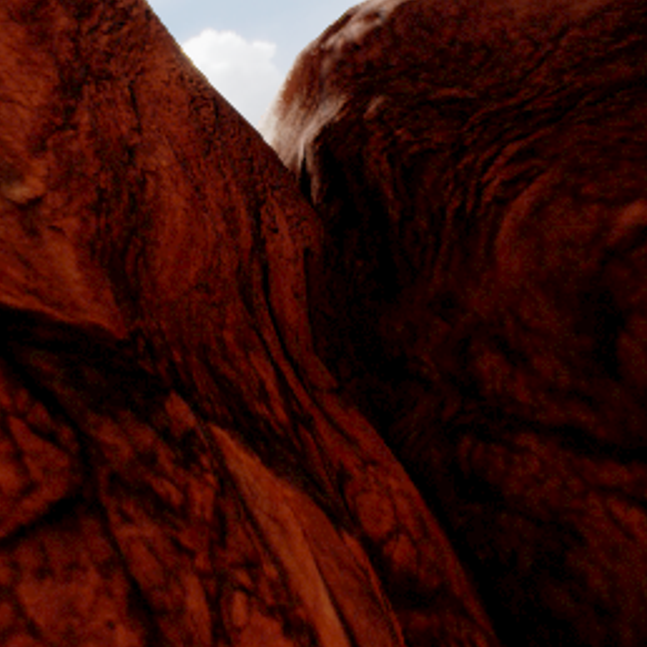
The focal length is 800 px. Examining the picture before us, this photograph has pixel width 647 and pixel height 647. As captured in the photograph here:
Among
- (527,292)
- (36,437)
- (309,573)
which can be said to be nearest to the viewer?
(36,437)

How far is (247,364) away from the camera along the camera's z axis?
6949mm

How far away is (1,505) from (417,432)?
853 cm

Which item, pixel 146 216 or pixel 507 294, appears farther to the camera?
pixel 507 294

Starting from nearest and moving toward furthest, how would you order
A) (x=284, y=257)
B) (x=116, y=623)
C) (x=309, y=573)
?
1. (x=116, y=623)
2. (x=309, y=573)
3. (x=284, y=257)

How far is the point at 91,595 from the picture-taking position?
3.48 metres

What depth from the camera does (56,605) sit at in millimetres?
3294

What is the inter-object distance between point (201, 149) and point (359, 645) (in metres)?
5.55

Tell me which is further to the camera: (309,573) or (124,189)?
(124,189)

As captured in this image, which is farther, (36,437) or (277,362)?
(277,362)

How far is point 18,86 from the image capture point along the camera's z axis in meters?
6.20

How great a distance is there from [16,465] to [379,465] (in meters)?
5.54

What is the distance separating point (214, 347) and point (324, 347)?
4781 millimetres

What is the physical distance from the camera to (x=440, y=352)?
1135 cm

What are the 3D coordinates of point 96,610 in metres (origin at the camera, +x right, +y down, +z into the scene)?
(-0.92, 1.09, 3.45)

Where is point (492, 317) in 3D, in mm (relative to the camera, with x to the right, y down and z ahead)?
(2135, -190, 10920)

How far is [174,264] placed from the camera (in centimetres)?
687

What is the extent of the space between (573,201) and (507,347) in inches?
79.2

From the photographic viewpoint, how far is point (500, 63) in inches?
485

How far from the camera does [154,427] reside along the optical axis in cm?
469

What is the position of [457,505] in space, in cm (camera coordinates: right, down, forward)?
(165, 218, 1144)

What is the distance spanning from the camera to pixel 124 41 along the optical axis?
857 cm

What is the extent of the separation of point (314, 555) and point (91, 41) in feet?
18.2
